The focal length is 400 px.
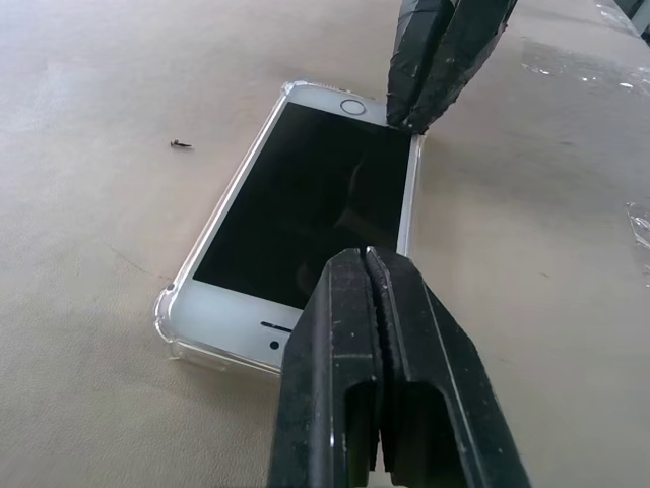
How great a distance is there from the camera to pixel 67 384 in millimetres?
85

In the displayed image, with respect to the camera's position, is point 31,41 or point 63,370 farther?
point 31,41

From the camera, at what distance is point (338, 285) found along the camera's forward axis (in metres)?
0.081

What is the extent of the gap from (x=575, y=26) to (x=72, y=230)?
0.319m

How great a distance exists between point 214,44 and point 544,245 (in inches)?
6.38

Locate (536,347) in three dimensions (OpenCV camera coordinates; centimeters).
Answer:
(5.7, 2.7, 10.6)

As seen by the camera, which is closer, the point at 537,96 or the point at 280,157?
the point at 280,157

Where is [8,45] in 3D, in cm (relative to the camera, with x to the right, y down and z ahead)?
(-12.9, -8.2, 16.1)

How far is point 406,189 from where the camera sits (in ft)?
0.441

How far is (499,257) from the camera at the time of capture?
0.414ft

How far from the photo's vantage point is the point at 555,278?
124mm

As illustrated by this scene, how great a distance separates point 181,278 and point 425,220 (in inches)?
3.10

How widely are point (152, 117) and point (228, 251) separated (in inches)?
2.68

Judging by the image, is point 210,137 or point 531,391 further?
point 210,137

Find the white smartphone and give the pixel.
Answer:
(306, 208)

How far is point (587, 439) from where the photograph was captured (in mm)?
92

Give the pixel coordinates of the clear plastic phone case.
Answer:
[168, 306]

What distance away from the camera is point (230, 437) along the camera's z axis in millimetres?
83

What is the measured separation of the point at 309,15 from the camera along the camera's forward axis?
0.216 m
